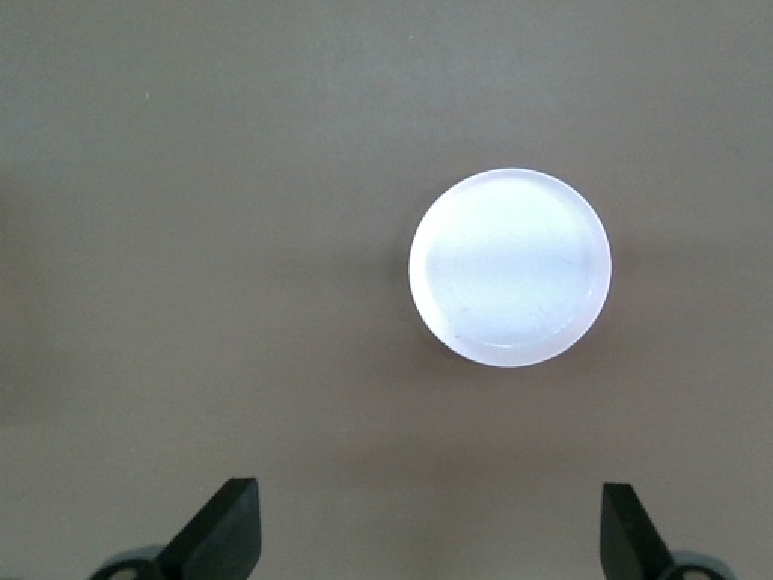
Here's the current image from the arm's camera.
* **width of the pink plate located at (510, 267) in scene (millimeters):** 186
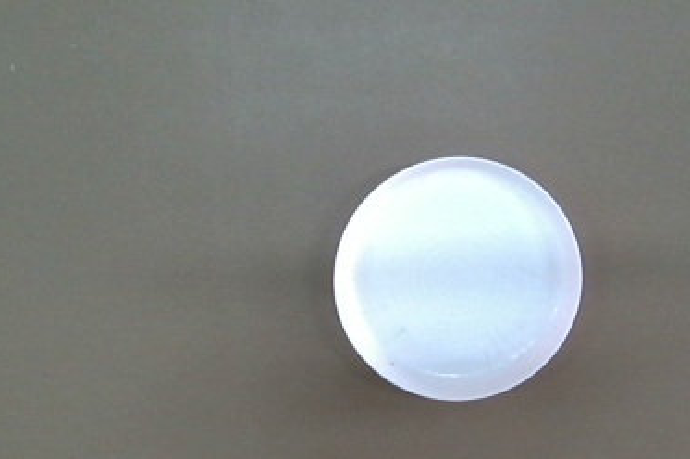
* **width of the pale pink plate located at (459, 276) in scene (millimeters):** 186
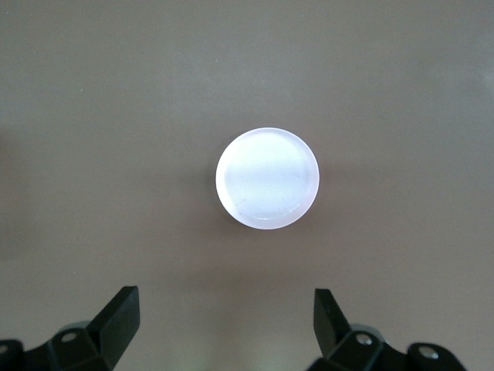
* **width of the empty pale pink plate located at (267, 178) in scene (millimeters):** 184
